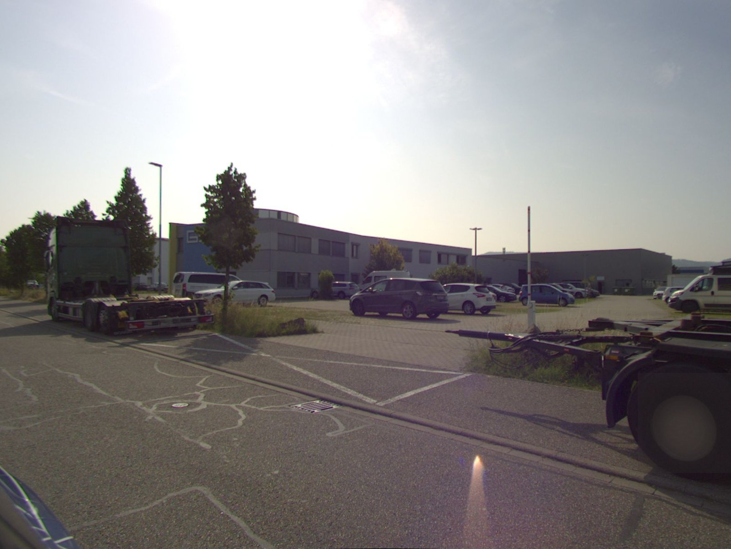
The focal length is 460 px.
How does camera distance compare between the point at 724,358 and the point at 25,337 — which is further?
the point at 25,337

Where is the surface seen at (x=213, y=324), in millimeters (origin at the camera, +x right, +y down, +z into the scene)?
(-4559, 1450, 13928)

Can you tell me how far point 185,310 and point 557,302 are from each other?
26922 millimetres

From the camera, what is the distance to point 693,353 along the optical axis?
12.2ft

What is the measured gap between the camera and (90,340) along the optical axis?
13098 mm

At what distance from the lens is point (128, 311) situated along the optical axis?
44.1 ft

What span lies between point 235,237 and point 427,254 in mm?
49240

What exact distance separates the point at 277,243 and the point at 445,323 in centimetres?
2652

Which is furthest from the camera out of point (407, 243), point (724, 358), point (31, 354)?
point (407, 243)

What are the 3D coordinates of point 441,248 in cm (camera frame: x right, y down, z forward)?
(1092, -357, 6460)

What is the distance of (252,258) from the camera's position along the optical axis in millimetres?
15108

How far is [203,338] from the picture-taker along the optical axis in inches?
502

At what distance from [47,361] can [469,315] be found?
659 inches

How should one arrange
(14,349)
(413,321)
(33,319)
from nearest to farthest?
(14,349) → (413,321) → (33,319)

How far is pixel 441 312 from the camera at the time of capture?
1795 centimetres

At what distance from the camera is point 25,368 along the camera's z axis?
856 cm

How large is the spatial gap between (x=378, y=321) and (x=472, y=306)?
20.1 feet

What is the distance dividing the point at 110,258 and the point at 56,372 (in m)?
11.9

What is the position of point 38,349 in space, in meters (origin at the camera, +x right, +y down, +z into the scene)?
(-7.59, 1.69, 11.01)

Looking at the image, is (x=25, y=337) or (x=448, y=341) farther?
(x=25, y=337)

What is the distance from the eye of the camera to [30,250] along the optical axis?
38.2 metres

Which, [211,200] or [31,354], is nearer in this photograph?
[31,354]

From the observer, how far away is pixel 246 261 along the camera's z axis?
1514cm
